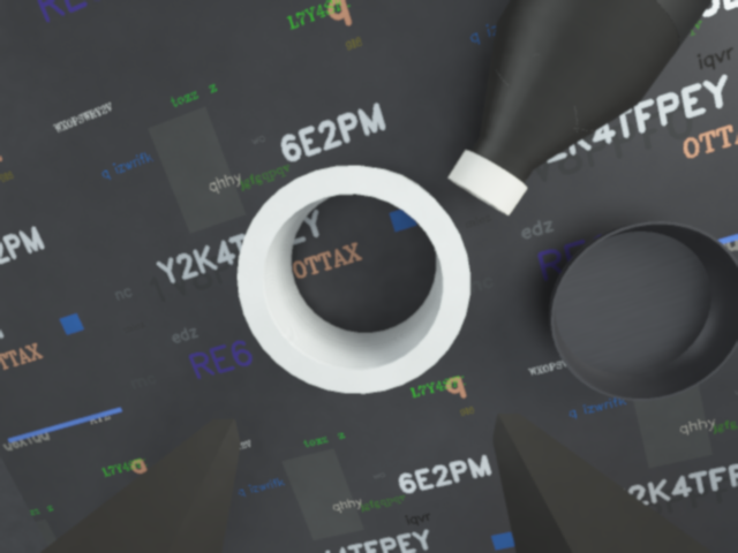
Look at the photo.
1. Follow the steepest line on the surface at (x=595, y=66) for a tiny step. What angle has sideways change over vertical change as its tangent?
about 63°
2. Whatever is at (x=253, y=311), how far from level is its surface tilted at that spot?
about 0°
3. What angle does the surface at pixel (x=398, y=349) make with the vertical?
about 0°
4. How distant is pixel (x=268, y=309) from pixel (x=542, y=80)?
about 5.5 inches
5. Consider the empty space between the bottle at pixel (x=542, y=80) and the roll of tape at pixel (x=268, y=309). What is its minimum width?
about 0.4 inches
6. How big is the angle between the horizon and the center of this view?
about 76°
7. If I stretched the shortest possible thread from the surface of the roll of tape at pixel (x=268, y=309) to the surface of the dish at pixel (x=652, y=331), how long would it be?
about 1.7 inches
